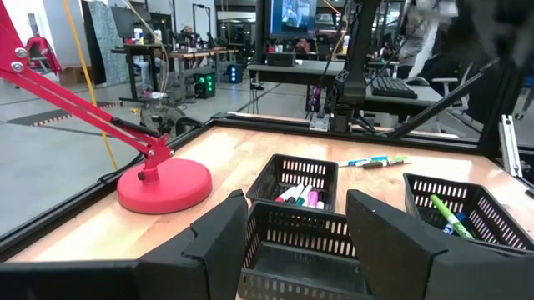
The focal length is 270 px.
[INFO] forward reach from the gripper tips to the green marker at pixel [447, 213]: 23.4 cm.
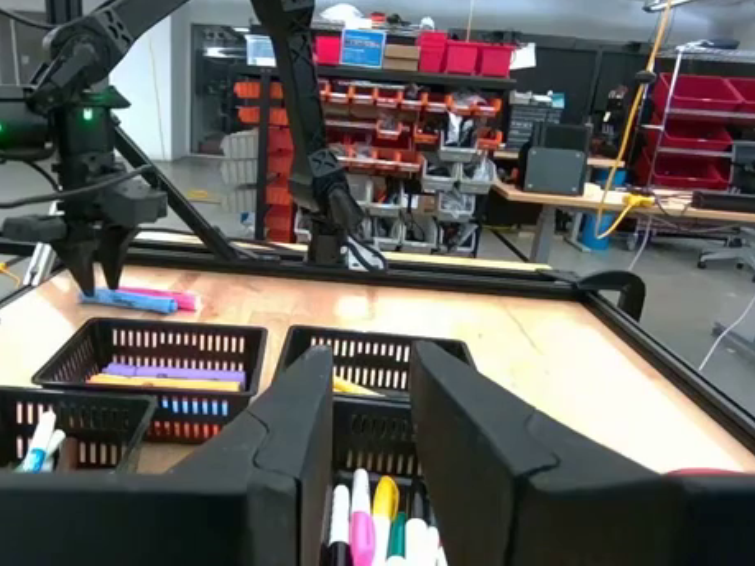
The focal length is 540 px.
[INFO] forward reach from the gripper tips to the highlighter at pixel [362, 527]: 13.5 cm.
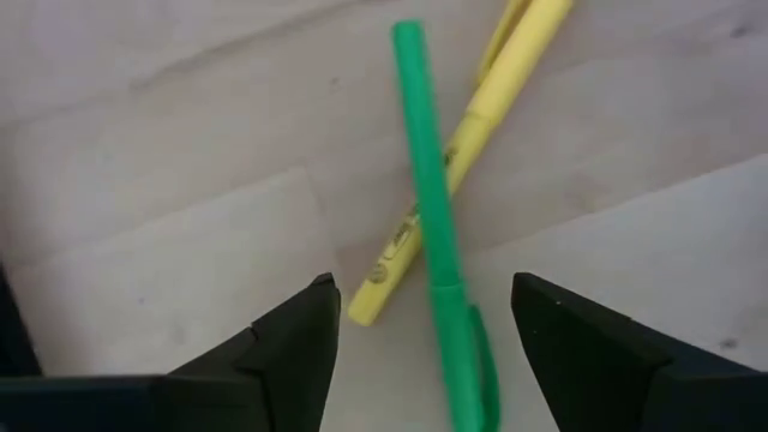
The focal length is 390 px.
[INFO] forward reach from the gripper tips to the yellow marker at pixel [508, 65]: 3.2 cm.
